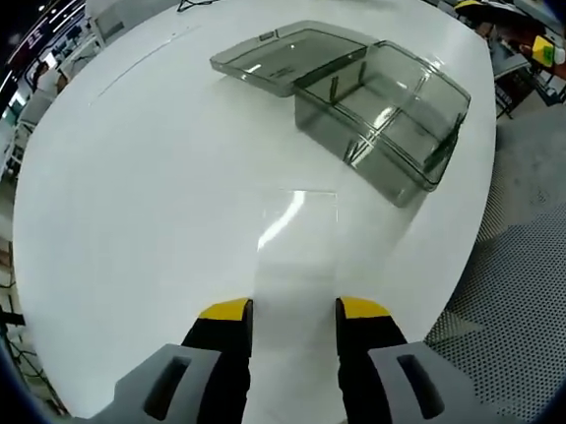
- the box at pixel (387, 105) camera depth: 173 millimetres
- nearer item, point (373, 318) vs point (228, 233): point (373, 318)
- dist the box at pixel (387, 105) to point (318, 151): 101 millimetres
